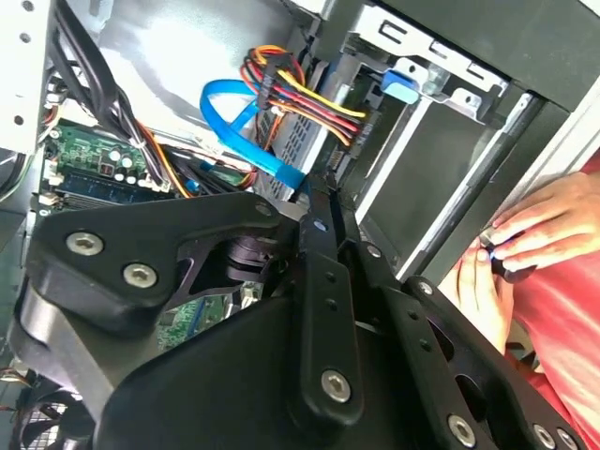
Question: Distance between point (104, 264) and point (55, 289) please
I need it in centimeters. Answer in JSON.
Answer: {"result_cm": 0.9}

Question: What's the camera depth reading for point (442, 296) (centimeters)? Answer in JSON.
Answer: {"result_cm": 11.9}

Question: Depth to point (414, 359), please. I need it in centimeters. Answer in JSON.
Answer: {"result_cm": 7.9}

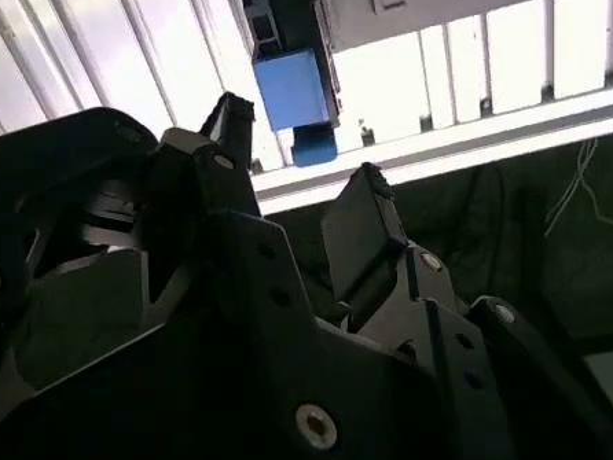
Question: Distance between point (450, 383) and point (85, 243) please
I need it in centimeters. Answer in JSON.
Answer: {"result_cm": 6.9}

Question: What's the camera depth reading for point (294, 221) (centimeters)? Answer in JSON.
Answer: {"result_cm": 143.1}

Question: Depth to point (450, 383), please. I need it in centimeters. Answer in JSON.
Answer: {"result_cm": 8.6}

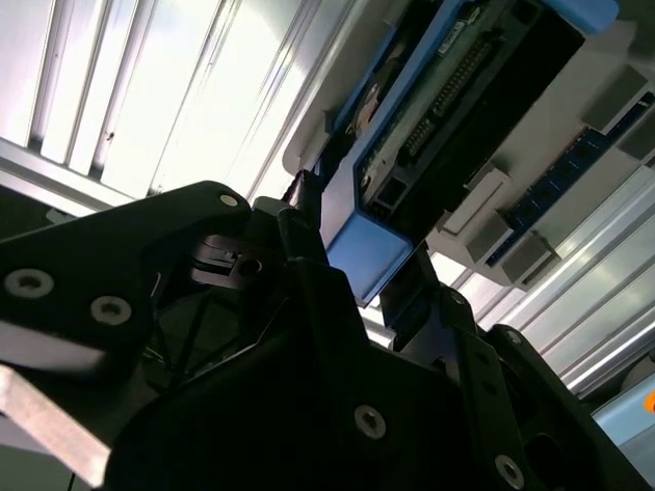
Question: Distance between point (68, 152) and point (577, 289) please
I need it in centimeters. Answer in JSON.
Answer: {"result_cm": 40.0}

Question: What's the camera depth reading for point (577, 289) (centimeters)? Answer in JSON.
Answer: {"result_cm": 33.9}

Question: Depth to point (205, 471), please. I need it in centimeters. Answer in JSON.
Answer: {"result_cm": 5.6}

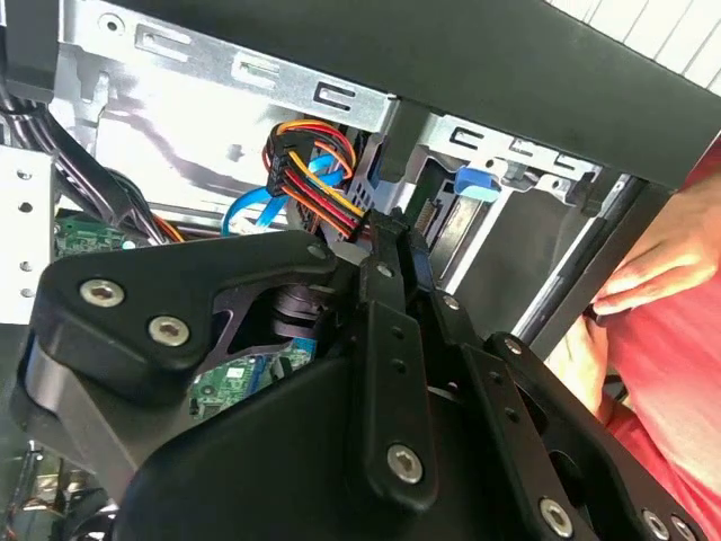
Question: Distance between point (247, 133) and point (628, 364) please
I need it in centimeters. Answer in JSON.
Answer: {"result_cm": 65.9}

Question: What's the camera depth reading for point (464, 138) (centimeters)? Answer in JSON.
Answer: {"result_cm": 14.5}

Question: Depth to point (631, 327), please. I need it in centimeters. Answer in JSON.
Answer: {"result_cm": 65.5}

